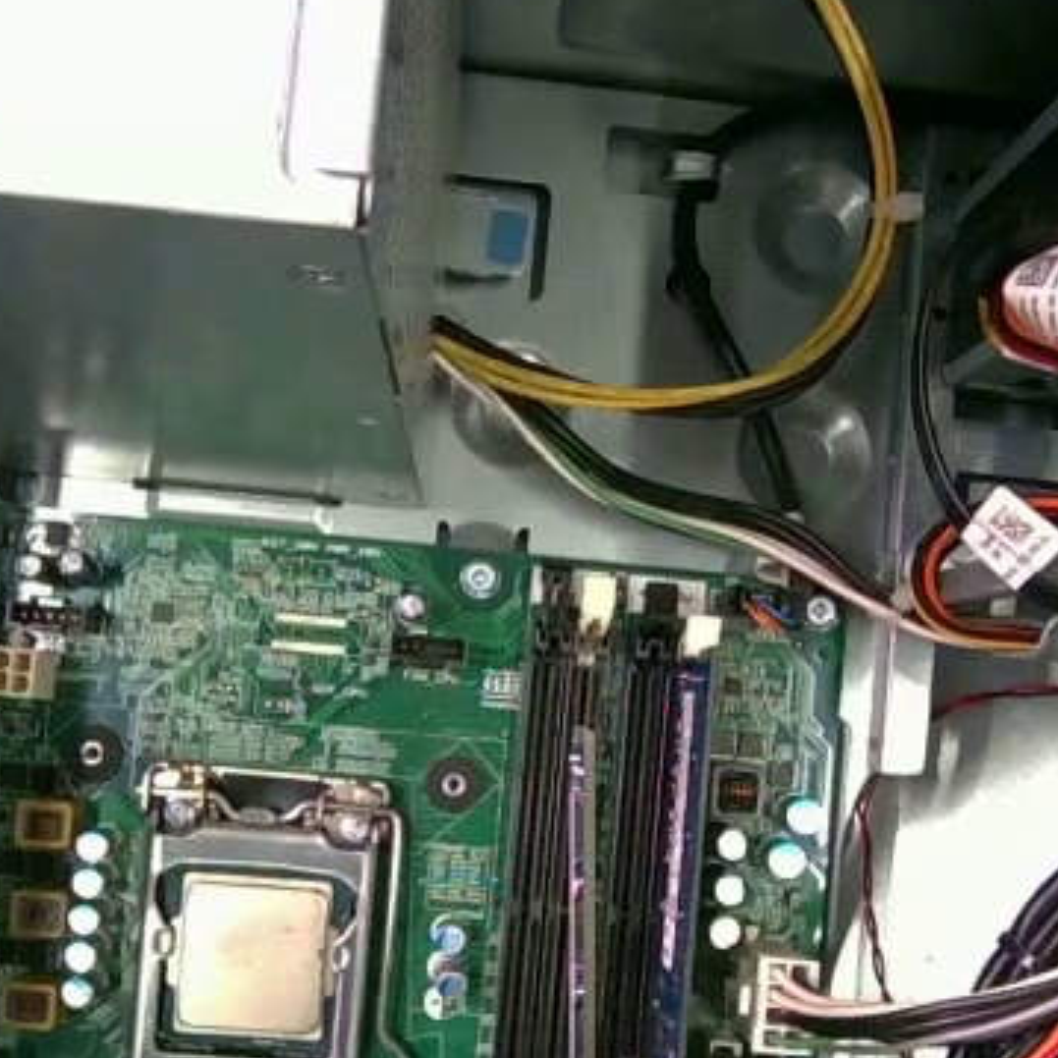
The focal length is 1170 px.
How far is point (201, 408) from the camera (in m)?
0.180
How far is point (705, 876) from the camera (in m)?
0.238
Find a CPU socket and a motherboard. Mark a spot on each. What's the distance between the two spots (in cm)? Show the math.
CPU socket: at (269, 864), depth: about 23.7 cm
Motherboard: at (145, 894), depth: about 23.6 cm
Offset across the image: about 2.6 cm
Depth offset = 23.7 - 23.6 = 0.1 cm
Straight-line distance = sqrt(offset across the image^2 + depth offset^2) = sqrt(2.6^2 + 0.1^2) = 2.6 cm
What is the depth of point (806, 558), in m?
0.241
